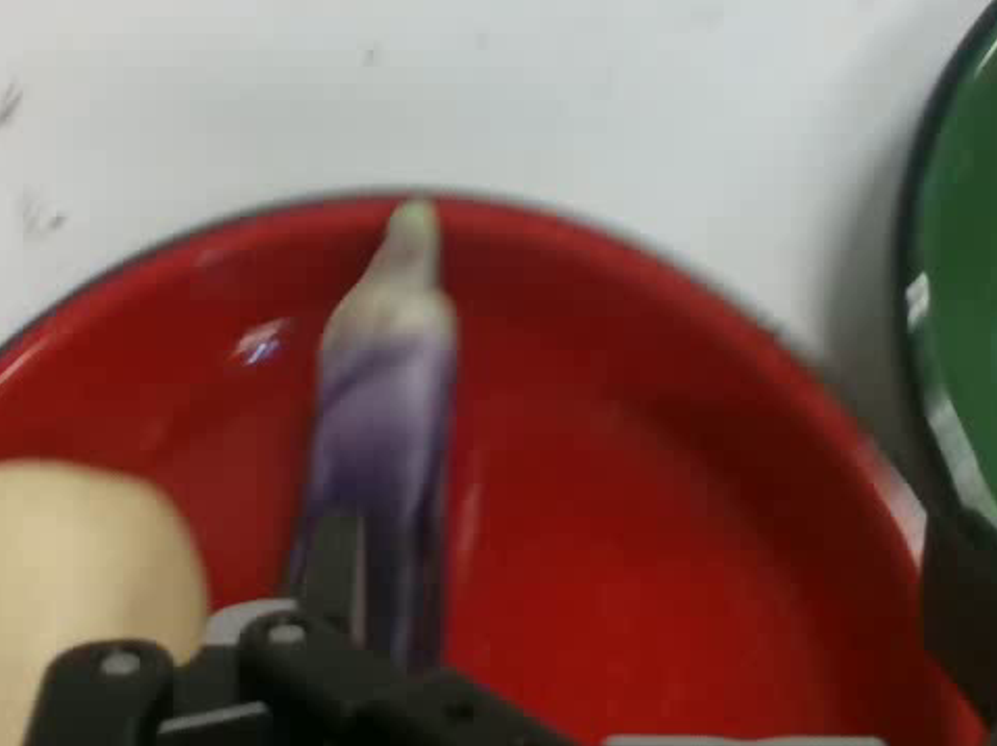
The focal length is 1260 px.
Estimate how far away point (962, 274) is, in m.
0.266
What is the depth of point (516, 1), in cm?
33.7
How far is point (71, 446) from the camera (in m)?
0.294
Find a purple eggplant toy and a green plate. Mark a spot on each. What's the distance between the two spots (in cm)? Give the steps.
Purple eggplant toy: pixel (388, 342), depth ≈ 26.3 cm
Green plate: pixel (995, 217), depth ≈ 27.5 cm
Difference in the image plane ≈ 13.3 cm
Depth difference = 27.5 − 26.3 = 1.2 cm
Total distance = √(difference in the image plane² + depth difference²) = √(13.3² + 1.2²) = 13.4 cm
